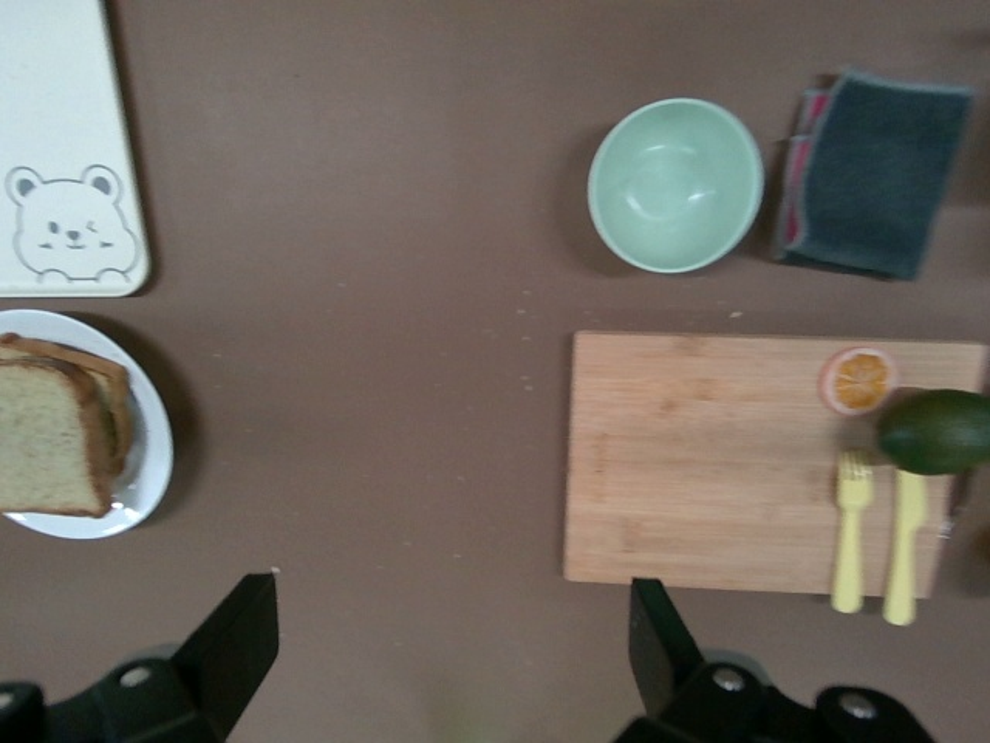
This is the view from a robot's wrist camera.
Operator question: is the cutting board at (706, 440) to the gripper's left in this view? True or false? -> False
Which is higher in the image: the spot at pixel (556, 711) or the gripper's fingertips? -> In the image, the gripper's fingertips appear higher than the spot at pixel (556, 711).
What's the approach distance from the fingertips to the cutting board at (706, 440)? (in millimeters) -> 348 millimeters from the fingertips.
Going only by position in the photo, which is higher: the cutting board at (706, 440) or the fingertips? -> The cutting board at (706, 440) is higher in the photo.
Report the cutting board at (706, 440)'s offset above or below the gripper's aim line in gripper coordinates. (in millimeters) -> You'd move 38 millimeters down.
